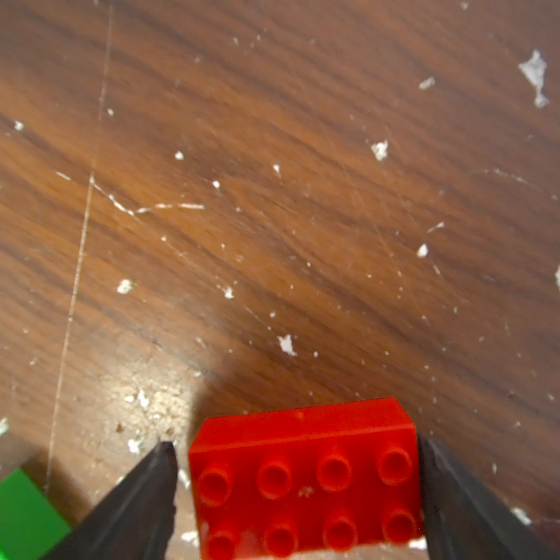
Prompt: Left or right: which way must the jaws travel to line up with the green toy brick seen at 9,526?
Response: left

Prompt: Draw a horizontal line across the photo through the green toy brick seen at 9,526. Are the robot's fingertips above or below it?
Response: above

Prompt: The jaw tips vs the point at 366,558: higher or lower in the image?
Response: higher

